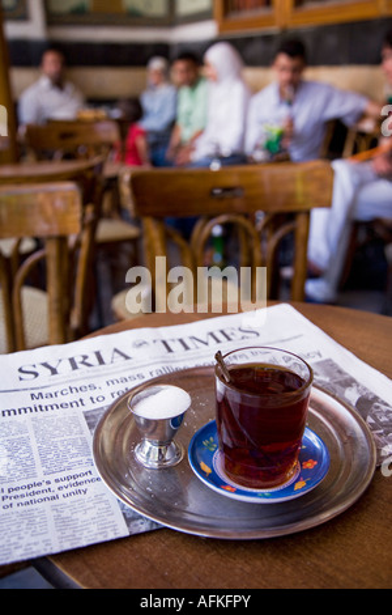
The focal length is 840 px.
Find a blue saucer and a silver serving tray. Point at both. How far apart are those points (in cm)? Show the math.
Blue saucer: at (281, 493), depth ≈ 73.4 cm
Silver serving tray: at (214, 508), depth ≈ 72.7 cm
Offset in the image plane ≈ 5.9 cm
Depth offset = 73.4 - 72.7 = 0.7 cm
Total distance = √(offset in the image plane² + depth offset²) = √(5.9² + 0.7²) = 5.9 cm
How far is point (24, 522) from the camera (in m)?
0.718
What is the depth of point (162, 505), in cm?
72.9
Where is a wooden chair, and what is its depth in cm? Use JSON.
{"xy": [235, 208], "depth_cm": 145.7}
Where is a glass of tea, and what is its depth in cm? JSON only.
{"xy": [261, 415], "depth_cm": 73.0}
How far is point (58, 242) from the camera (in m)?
1.353
